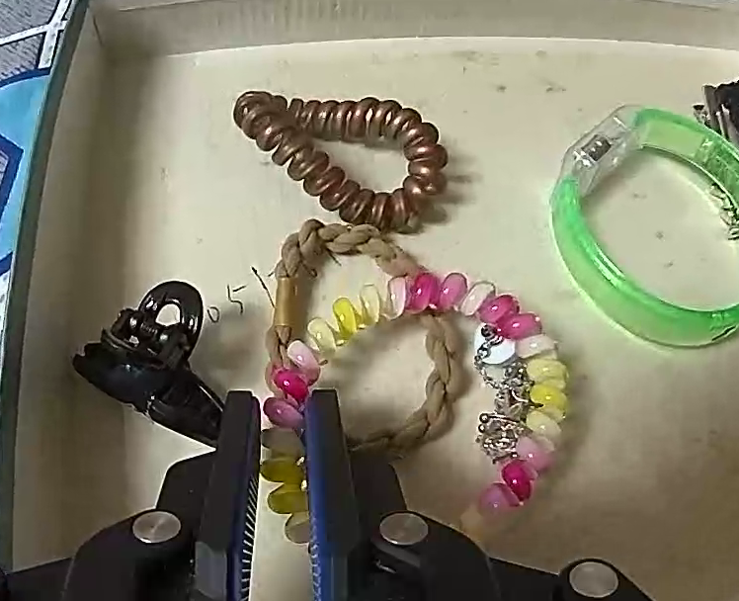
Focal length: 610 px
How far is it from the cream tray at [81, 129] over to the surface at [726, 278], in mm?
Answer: Approx. 202 millimeters.
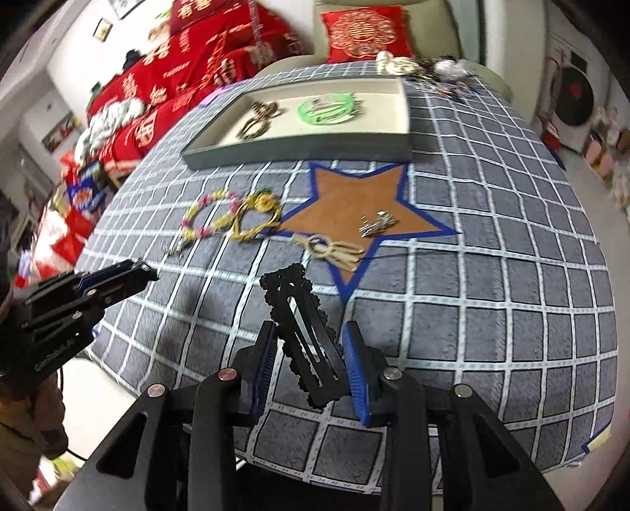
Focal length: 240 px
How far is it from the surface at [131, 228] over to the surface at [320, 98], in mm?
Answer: Approx. 337 millimeters.
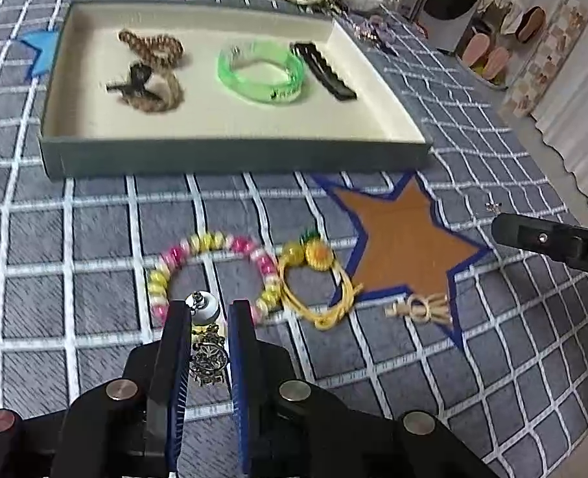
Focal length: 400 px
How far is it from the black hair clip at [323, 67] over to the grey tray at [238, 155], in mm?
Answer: Approx. 180 millimeters.
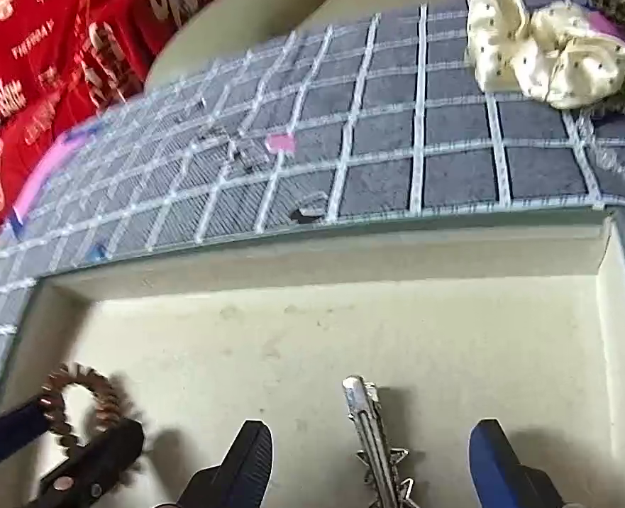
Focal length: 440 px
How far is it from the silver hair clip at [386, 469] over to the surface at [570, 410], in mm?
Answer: Approx. 62 millimeters.
